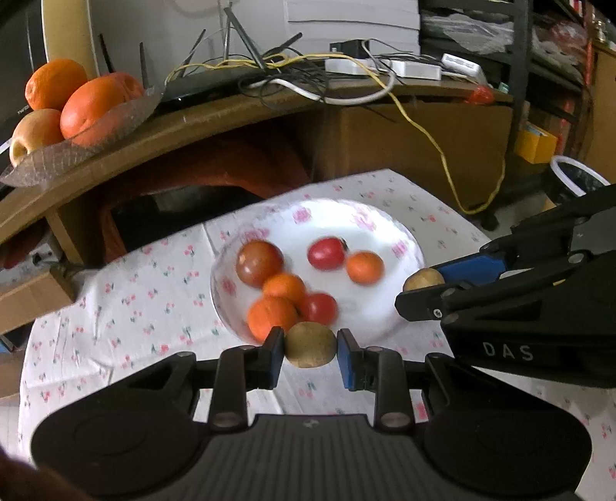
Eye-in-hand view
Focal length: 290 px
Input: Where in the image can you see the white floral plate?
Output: (400,239)
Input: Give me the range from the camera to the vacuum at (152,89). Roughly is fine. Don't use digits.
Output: Not in frame.
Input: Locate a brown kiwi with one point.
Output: (310,345)
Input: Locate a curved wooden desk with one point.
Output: (216,115)
